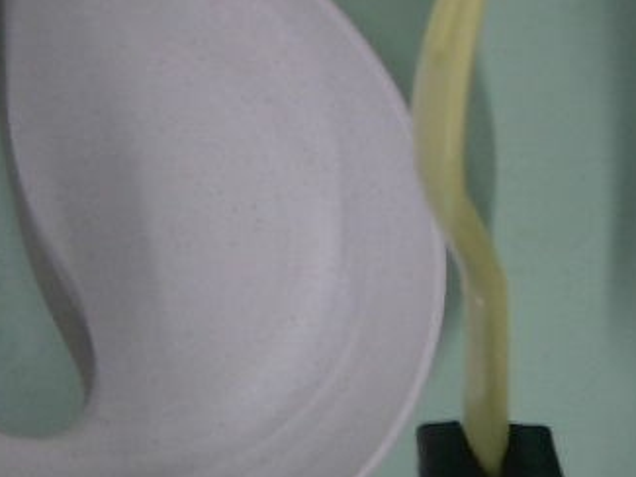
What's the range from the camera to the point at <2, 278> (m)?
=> 0.255 m
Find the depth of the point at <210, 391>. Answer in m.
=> 0.267 m
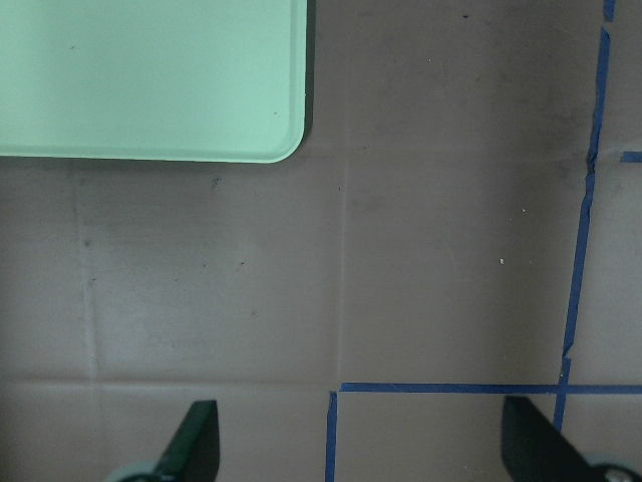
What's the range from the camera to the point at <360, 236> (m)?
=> 0.445 m
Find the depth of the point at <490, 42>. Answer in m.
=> 0.414 m
